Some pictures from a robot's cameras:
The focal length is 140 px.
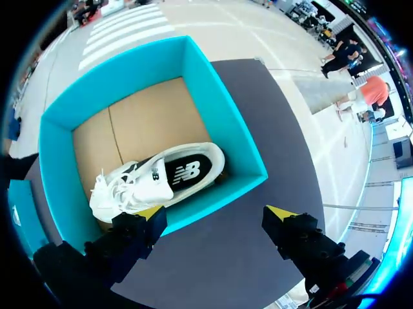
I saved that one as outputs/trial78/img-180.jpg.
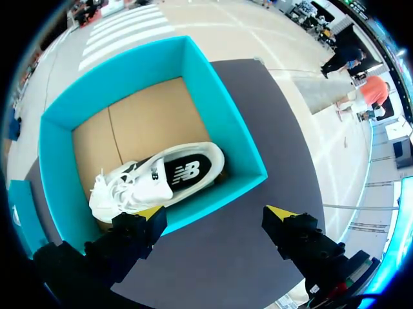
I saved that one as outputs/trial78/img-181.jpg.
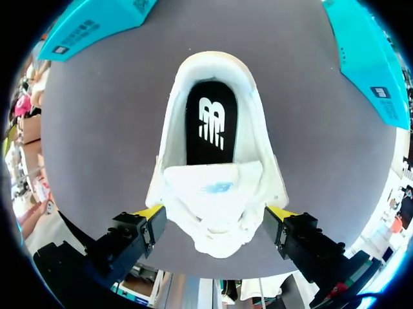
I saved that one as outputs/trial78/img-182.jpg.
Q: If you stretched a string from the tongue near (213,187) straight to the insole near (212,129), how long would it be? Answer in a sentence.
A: It comes to 72 millimetres.
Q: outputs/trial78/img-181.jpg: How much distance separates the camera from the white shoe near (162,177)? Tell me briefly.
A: Estimated at 167 millimetres.
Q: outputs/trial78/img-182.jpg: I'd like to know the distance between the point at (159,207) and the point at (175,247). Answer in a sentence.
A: It's about 247 millimetres.
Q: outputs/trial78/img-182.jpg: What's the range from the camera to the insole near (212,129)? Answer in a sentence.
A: It's about 149 millimetres away.
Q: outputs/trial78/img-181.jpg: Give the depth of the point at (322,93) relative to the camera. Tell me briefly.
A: Somewhere near 1793 millimetres.
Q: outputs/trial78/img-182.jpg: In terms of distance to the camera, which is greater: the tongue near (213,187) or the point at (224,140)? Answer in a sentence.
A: The point at (224,140) is more distant.
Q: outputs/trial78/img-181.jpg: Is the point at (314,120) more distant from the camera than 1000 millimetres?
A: Yes
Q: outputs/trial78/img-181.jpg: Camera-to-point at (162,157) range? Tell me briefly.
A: Close to 183 millimetres.
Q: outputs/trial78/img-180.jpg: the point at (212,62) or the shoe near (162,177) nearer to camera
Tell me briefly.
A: The shoe near (162,177), I think.
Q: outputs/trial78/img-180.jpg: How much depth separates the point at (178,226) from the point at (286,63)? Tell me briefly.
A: 1425 millimetres, approximately.
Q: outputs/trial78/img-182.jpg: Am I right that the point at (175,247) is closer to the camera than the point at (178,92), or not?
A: No
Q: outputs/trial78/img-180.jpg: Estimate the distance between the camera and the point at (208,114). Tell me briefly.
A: Somewhere near 264 millimetres.
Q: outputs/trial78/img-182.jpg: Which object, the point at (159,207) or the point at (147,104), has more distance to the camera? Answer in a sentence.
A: The point at (147,104) is farther.
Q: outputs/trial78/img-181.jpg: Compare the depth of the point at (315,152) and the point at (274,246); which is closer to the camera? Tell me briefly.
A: the point at (274,246)
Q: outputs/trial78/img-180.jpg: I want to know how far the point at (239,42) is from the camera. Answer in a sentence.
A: It's about 1368 millimetres away.
